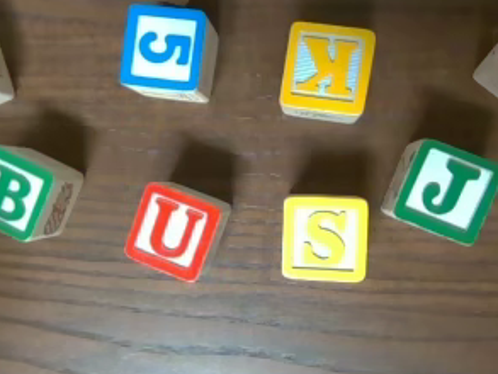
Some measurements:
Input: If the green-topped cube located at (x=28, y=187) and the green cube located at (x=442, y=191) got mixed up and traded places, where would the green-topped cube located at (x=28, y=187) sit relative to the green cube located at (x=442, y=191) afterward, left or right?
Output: right
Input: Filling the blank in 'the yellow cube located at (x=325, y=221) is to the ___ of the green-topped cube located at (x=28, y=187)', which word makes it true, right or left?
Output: right
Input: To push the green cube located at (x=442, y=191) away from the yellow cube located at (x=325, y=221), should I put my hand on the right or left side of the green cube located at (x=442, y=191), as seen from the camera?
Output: left
